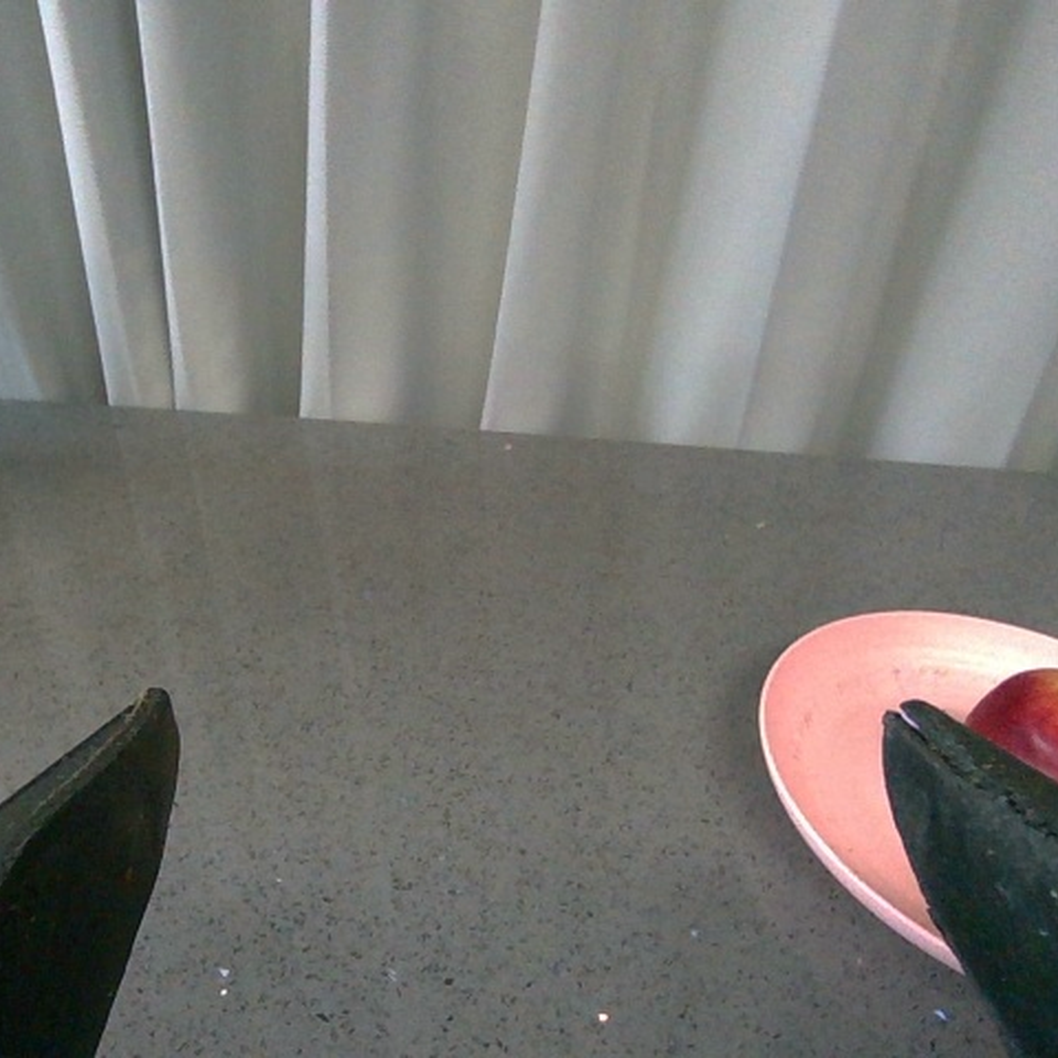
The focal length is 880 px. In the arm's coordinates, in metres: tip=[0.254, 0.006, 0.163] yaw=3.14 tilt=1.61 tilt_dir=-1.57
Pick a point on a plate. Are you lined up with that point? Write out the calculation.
Plate: pixel (832, 688)
Where the gripper would land if lowered straight down: below the image
Error right in the image ≈ 0.201 m
Error up in the image ≈ 0.285 m
Image right, in the arm's axes = (cos(yaw), sin(yaw)) = (cos(3.14), sin(3.14)) = (-1.000, 0.002)
Image up, in the arm's axes = (-sin(yaw), cos(yaw)) = (-0.002, -1.000)
Move = error right × image right + error up × image up = 0.201 × (-1.000, 0.002) + 0.285 × (-0.002, -1.000) = (-0.202, -0.285) m
New position = tip + move = (0.254, 0.006) + (-0.202, -0.285) = (0.052, -0.279) m
Length of the move = √((-0.202)² + (-0.285)²) = 0.349 m
Lined up (within 0.02 m)? 0.349 ≥ 0.02, so no
